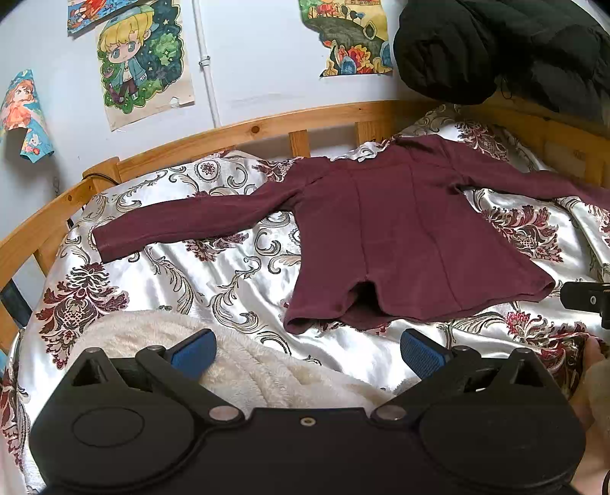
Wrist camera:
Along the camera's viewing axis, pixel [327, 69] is 67.8 centimeters out.
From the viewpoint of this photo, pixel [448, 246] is 40.1 centimeters away.
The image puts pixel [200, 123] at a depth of 67.6 centimeters.
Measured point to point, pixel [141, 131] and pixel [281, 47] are 45.4 centimeters apart.
